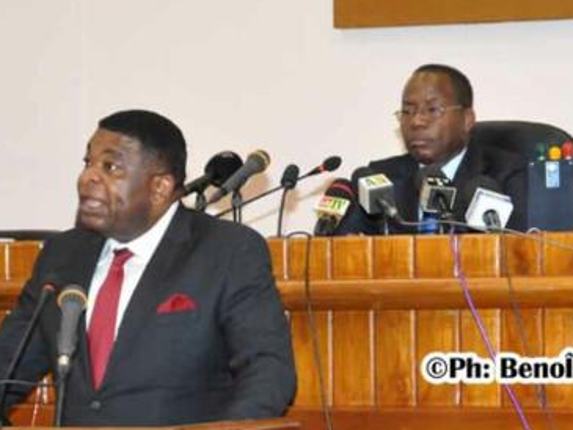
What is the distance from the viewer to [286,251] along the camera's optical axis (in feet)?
14.5

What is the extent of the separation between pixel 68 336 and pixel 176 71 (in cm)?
431

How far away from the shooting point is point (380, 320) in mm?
4293

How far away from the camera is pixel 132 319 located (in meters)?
4.01

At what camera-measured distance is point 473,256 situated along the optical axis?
4.21 m

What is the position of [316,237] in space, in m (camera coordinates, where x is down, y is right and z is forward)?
(0.06, 0.07, 4.41)

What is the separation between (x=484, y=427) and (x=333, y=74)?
3.41 metres

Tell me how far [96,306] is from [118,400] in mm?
280

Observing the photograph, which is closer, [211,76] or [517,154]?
[517,154]

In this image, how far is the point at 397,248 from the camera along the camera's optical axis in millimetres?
4274

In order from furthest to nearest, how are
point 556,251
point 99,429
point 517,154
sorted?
point 517,154 > point 556,251 > point 99,429

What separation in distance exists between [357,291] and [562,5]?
3077 millimetres

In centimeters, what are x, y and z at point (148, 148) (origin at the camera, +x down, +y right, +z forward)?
(-15, -32, 425)

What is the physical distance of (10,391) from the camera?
159 inches

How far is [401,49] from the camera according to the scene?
7288 mm

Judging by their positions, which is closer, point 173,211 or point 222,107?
point 173,211

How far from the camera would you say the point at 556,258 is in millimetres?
4145

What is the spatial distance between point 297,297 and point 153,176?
44 cm

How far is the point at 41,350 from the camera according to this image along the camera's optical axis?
4188mm

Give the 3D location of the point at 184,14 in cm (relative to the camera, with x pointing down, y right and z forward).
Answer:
(-83, -42, 767)

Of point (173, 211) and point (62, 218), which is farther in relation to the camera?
point (62, 218)

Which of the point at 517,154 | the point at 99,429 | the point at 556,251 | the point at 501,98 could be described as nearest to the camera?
the point at 99,429

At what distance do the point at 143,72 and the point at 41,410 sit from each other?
3.32 meters
